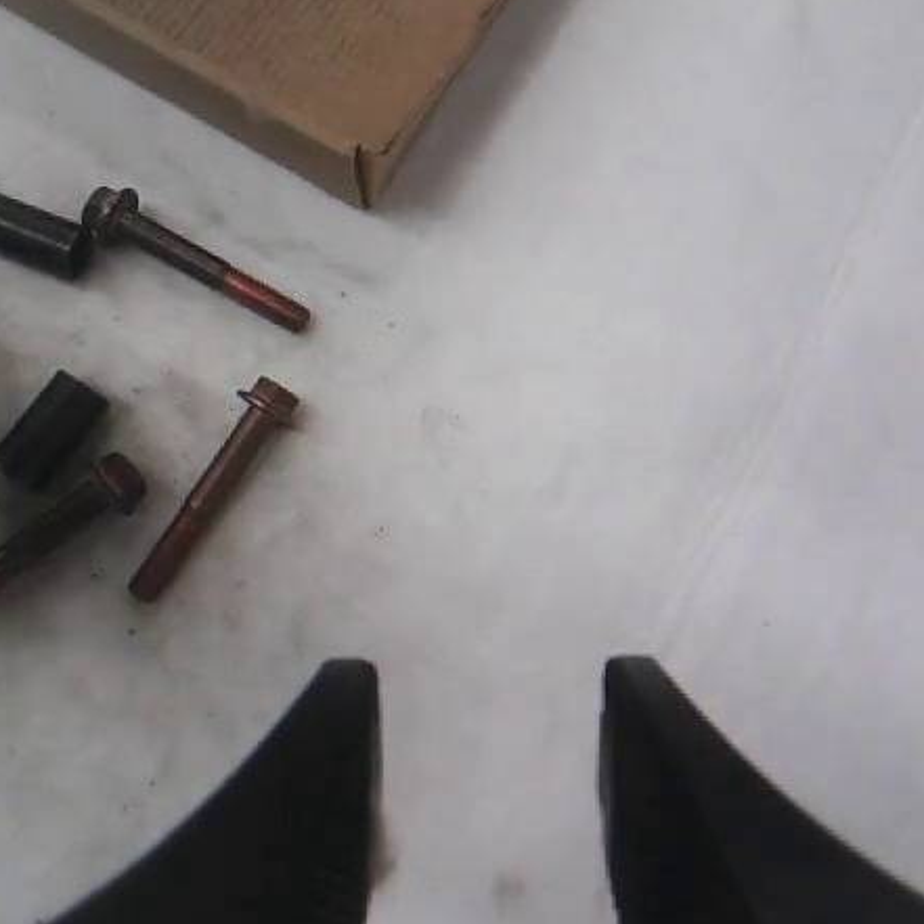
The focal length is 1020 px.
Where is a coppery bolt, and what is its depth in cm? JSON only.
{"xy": [271, 403], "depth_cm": 30.8}
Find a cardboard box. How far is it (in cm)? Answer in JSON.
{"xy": [327, 78], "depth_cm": 34.6}
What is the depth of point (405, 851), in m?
0.297
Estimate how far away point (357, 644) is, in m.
0.309
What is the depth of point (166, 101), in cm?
34.1
